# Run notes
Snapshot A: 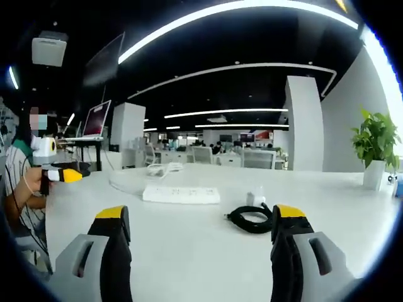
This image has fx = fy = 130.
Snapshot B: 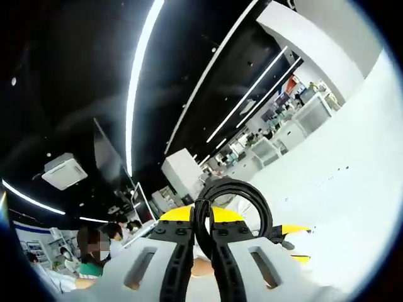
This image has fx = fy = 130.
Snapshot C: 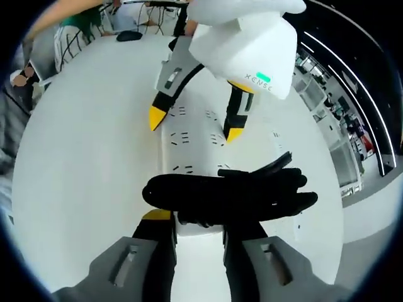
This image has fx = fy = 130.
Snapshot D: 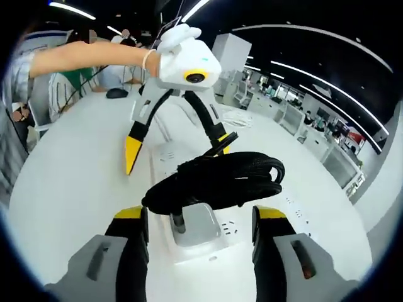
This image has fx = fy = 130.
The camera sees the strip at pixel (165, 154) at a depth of 0.22 metres.
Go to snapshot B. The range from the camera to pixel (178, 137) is 4.28 metres.
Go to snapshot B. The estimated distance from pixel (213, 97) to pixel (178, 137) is 1.70 metres.
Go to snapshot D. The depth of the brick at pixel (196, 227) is 0.09 metres.
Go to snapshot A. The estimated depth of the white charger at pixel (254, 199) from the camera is 0.28 metres.
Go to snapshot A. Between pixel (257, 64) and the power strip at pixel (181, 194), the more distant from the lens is pixel (257, 64).
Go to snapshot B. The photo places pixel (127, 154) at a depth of 2.98 metres.
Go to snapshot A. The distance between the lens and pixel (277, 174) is 0.74 metres.
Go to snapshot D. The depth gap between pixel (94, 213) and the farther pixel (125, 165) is 0.08 metres.
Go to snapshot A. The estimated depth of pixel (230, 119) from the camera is 5.10 metres.
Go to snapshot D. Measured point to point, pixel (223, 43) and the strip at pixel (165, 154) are 4.83 metres apart.
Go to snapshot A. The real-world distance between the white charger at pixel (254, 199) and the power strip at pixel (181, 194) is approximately 0.18 metres.
